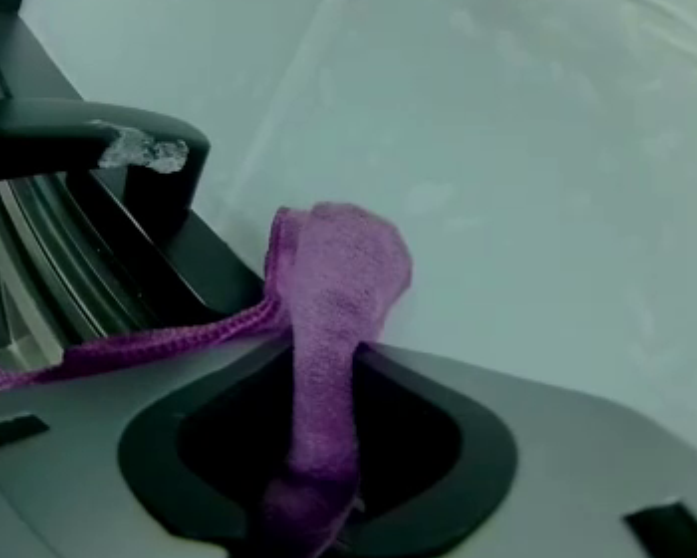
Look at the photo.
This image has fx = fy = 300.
Quick one: depth of the surface at (120, 20)? (in centimeters)
11.3
How far into the scene is the surface at (552, 162), counting from the camera? (in centimeters)
9.2
Is the gap between the camera and the surface at (237, 102) smaller than 20 cm?
Yes
